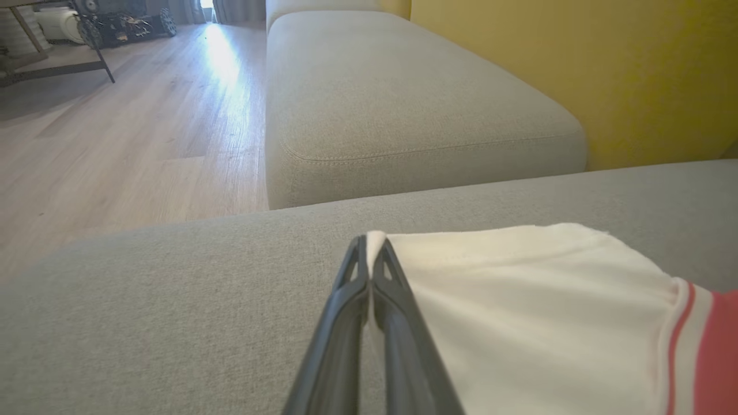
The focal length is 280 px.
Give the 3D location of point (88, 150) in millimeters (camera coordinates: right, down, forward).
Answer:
(-1035, -256, 994)

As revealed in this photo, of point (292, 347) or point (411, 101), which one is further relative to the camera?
point (411, 101)

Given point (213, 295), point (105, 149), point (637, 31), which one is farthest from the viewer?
point (105, 149)

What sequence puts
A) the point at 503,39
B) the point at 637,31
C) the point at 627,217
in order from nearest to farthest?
the point at 627,217, the point at 637,31, the point at 503,39

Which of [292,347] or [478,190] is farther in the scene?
[478,190]

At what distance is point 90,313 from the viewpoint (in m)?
0.18

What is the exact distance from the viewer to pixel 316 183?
39.0 centimetres

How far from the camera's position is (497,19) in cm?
71.1

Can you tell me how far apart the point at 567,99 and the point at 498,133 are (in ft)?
0.85

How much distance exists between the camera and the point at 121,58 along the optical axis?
5.962 ft

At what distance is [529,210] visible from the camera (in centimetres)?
25.7

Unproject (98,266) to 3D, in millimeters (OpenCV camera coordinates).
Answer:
(-213, 36, 214)

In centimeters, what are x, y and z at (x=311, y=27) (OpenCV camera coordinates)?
(-17.7, -58.8, 84.5)

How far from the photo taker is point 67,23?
6.462 feet

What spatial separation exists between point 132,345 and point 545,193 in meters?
0.35

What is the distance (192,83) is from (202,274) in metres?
1.73

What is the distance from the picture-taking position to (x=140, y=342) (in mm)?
164

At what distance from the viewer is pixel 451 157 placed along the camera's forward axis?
42.0 cm

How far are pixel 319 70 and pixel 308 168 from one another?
11.15 inches

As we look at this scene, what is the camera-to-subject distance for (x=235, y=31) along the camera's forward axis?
2391mm

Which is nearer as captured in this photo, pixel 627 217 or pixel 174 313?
pixel 174 313

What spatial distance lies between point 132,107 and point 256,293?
1590mm

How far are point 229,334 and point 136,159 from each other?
43.96 inches
